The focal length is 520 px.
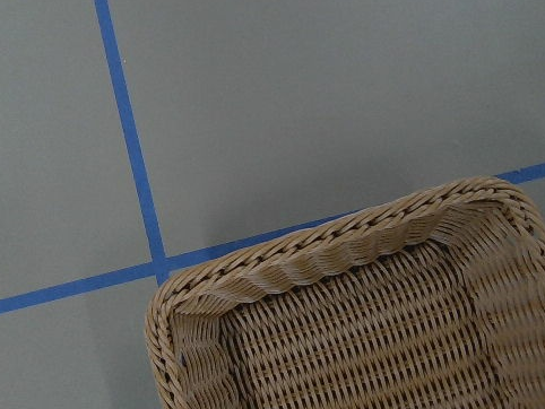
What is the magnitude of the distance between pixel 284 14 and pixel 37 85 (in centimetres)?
20.1

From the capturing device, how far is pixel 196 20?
405mm

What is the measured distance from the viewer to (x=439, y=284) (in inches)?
14.48

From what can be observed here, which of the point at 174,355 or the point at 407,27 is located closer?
the point at 174,355

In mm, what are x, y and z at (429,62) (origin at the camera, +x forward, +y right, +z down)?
(402, 118, -108)

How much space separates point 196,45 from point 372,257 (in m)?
0.208

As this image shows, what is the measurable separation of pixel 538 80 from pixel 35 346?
0.423 m

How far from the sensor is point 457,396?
0.361m

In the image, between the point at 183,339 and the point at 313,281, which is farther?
the point at 313,281

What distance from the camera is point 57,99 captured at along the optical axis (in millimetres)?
399

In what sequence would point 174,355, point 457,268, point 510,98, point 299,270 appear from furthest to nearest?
point 510,98
point 457,268
point 299,270
point 174,355

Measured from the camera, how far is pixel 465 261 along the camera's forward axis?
367 millimetres

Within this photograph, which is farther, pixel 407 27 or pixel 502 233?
pixel 407 27

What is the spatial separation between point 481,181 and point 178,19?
252 millimetres

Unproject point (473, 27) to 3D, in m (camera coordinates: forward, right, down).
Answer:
(0.405, 0.152, -0.135)

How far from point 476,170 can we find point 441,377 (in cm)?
15.0

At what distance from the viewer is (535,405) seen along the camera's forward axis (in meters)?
0.342

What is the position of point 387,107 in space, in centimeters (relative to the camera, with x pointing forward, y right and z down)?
(39.9, 8.6, -7.3)

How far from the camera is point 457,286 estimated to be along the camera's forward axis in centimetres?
36.9

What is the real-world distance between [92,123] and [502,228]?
29.8cm

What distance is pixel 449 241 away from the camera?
369 mm

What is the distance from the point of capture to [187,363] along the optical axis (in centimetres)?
33.0

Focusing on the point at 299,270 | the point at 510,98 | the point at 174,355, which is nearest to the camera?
the point at 174,355
